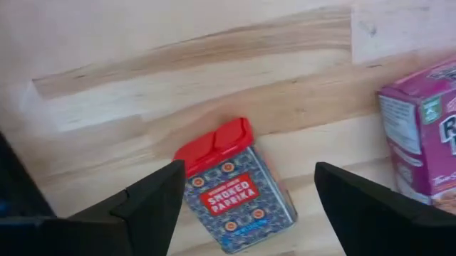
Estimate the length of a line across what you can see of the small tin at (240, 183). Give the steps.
Real size ≈ 6.2 cm
Edges: (192, 210), (270, 168)
Apparent size = √((270 − 192)² + (210 − 168)²) = 89 px
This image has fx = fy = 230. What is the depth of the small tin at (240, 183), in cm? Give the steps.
Depth = focal length × real size ÷ apparent size = 230 × 6.2 ÷ 89 = 16.0 cm
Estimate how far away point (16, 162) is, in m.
0.19
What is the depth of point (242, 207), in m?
0.16
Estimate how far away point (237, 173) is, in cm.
15.2
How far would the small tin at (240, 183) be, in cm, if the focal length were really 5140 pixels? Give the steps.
Depth = focal length × real size ÷ apparent size = 5140 × 6.2 ÷ 89 = 358.1 cm
